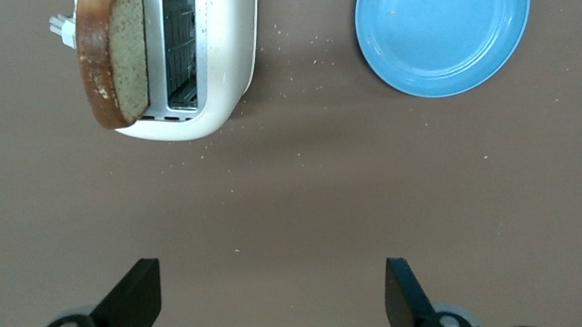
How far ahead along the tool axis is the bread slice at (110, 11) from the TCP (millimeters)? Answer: Roughly 90 mm
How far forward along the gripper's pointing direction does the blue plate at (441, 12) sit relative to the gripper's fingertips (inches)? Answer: Roughly 12.2 in
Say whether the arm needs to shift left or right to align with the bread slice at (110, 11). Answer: Left
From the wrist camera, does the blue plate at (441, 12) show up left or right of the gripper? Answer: Right
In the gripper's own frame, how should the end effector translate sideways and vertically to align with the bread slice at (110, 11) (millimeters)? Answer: Left: 109 mm, then up: 124 mm
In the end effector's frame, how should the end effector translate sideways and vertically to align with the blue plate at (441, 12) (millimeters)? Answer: Right: 181 mm, then up: 165 mm
